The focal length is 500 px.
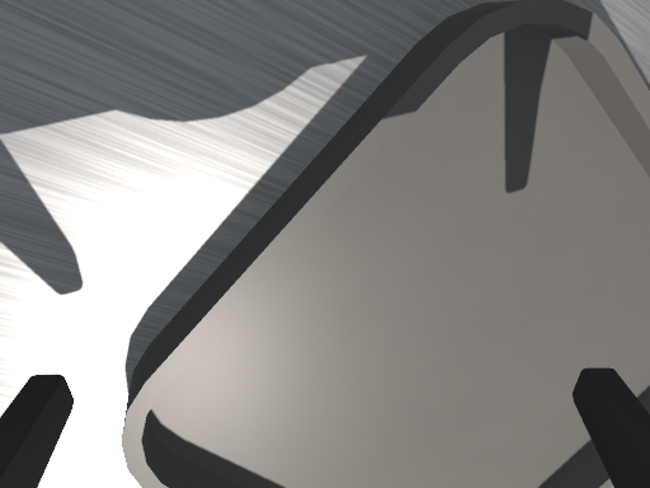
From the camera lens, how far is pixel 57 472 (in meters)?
0.13

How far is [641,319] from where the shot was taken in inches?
6.18

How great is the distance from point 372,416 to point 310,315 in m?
0.04

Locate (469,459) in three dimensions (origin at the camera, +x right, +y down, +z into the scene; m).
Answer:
(0.047, 0.070, 0.163)

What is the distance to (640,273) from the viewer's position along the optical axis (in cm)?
14.9

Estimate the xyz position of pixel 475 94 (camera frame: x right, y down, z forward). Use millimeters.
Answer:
(34, -34, 114)

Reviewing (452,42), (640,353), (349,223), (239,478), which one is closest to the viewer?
(452,42)

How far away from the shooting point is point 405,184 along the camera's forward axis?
0.389ft

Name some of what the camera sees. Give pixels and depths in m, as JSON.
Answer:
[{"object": "tray", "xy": [427, 281], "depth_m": 0.131}]

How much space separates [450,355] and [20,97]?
121 millimetres

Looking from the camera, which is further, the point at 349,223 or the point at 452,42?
the point at 349,223

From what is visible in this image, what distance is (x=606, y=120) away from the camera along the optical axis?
125 mm

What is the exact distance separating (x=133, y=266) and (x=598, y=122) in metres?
0.12

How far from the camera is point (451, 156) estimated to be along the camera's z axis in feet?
0.39

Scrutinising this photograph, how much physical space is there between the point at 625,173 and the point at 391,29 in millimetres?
76

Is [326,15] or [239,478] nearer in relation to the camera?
[326,15]

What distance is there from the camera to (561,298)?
0.14m

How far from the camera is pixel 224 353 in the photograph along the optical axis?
125mm
